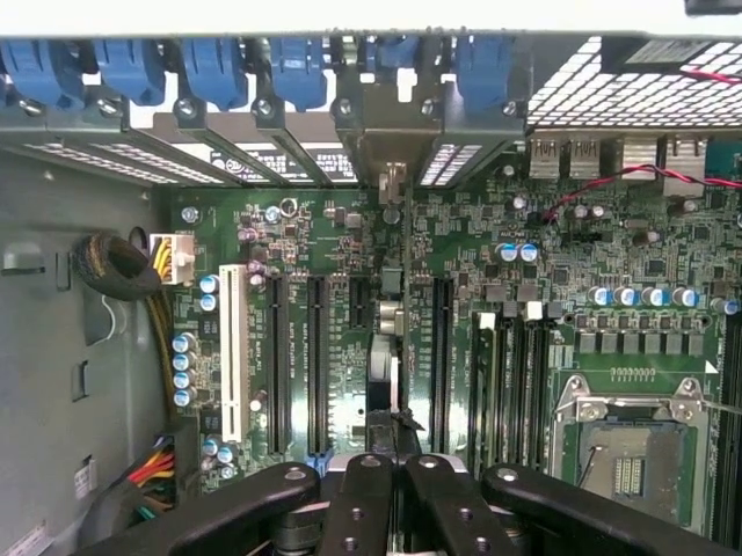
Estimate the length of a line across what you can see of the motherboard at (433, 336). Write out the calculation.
Actual size ≈ 27.4 cm
Endpoints: (175, 315), (724, 361)
Apparent size = √((724 − 175)² + (361 − 315)²) = 551 px
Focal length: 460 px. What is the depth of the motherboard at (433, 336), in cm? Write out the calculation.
Depth = focal length × actual size ÷ apparent size = 460 × 27.4 ÷ 551 = 22.9 cm
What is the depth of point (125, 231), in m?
0.201
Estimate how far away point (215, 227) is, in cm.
22.7
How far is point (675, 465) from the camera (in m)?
0.226
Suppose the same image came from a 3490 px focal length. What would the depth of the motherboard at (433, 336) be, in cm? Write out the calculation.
Depth = focal length × actual size ÷ apparent size = 3490 × 27.4 ÷ 551 = 173.5 cm
